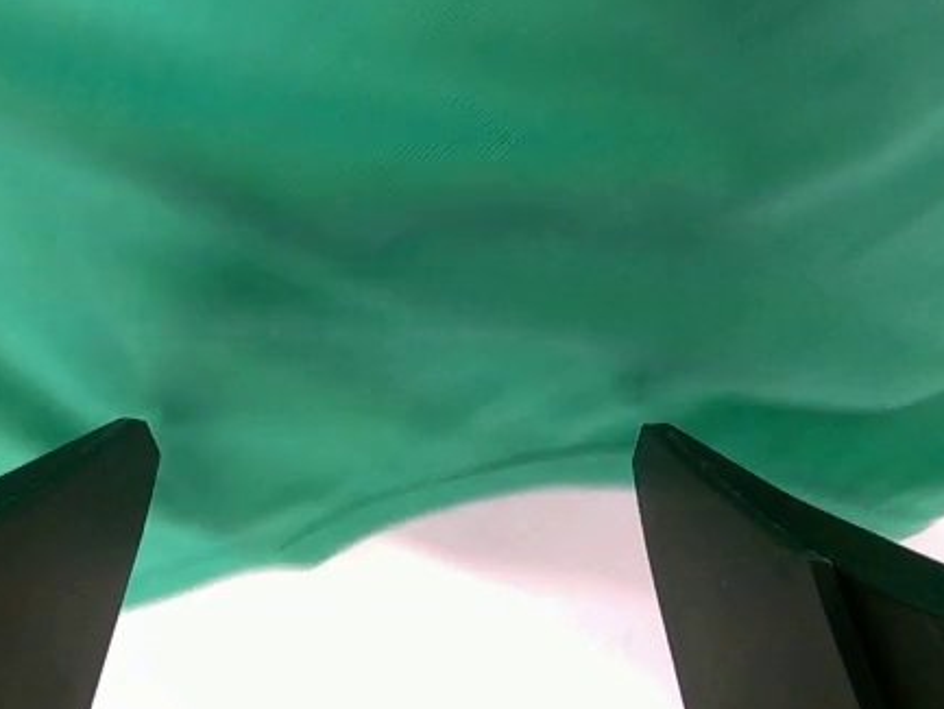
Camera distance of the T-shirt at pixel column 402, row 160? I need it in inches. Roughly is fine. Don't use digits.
Five inches.
